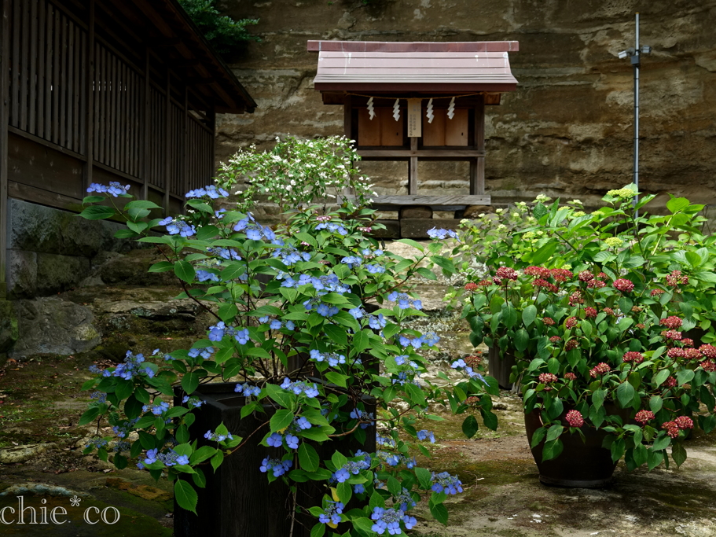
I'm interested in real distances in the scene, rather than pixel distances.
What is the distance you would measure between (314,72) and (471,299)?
14.8 m

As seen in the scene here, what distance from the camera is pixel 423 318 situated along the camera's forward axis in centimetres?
677

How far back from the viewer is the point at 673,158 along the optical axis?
1644 centimetres

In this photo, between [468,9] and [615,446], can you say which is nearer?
[615,446]

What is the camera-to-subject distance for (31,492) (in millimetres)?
2516

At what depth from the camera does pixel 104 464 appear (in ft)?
10.1

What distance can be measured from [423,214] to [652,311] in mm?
6485

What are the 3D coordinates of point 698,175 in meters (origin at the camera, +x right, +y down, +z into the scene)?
(8.29, -2.26, 16.21)

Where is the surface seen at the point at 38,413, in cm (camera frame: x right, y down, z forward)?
(-189, 85, 394)

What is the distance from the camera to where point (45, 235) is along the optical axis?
19.6 feet

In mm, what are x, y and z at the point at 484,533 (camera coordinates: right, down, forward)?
(473, 989, 2488)

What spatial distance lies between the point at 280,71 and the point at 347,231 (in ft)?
50.9

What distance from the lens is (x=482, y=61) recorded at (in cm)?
954

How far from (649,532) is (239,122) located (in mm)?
15928

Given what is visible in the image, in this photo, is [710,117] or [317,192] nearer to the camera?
[317,192]

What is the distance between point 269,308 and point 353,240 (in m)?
0.70

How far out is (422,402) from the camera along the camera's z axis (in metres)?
1.96

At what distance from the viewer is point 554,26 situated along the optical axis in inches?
674

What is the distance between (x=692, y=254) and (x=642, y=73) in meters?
15.2

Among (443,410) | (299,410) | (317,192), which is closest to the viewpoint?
(299,410)

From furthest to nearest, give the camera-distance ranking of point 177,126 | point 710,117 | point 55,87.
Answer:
point 710,117 → point 177,126 → point 55,87

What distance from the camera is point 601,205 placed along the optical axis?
55.2 ft

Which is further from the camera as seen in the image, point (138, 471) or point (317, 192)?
point (317, 192)
